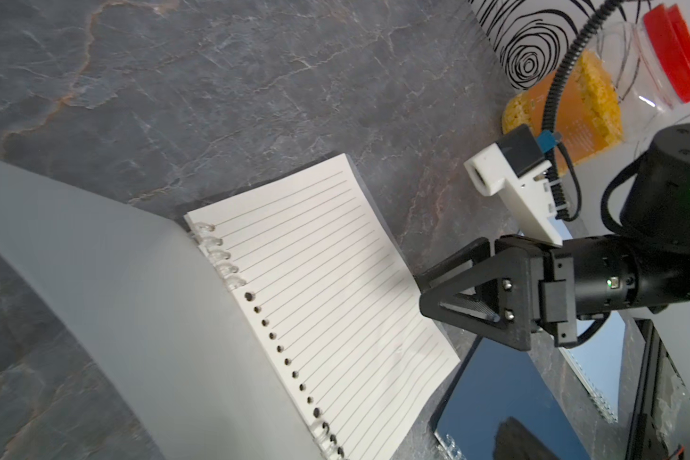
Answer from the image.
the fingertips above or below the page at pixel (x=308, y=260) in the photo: below
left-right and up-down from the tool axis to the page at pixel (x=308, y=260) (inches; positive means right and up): -1.7, -1.1
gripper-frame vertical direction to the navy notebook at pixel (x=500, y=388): down
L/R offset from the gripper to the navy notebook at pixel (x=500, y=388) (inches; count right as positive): +5.3
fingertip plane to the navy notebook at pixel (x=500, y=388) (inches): 6.4
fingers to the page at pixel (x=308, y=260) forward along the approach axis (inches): 5.9
